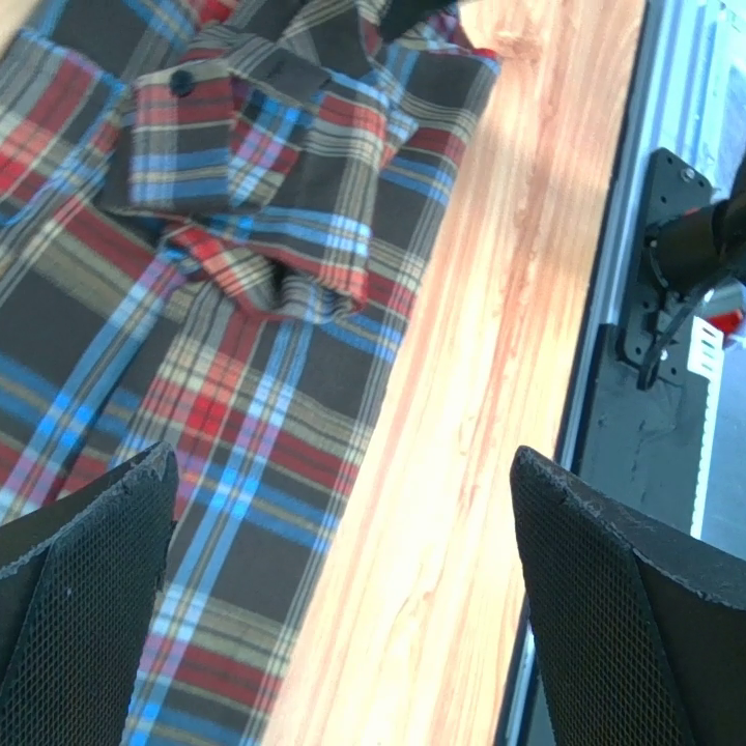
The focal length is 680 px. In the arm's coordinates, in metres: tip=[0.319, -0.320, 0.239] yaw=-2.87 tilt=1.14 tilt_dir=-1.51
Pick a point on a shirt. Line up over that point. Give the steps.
Shirt: pixel (125, 286)
Going straight down, the gripper lands at: (166, 499)
Error right in the image ~ -0.031 m
Error up in the image ~ 0.104 m
Image right, in the arm's axes = (cos(yaw), sin(yaw)) = (cos(-2.87), sin(-2.87)) = (-0.963, -0.268)
Image up, in the arm's axes = (-sin(yaw), cos(yaw)) = (0.268, -0.963)
Move = error right * image right + error up * image up = -0.031 * (-0.963, -0.268) + 0.104 * (0.268, -0.963) = (0.058, -0.092) m
Goal = tip + move = (0.319, -0.320) + (0.058, -0.092) = (0.377, -0.412) m
Length of the move = sqrt(0.058**2 + (-0.092)**2) = 0.109 m
Lined up before the move (within 0.02 m)? 0.109 >= 0.02, so no
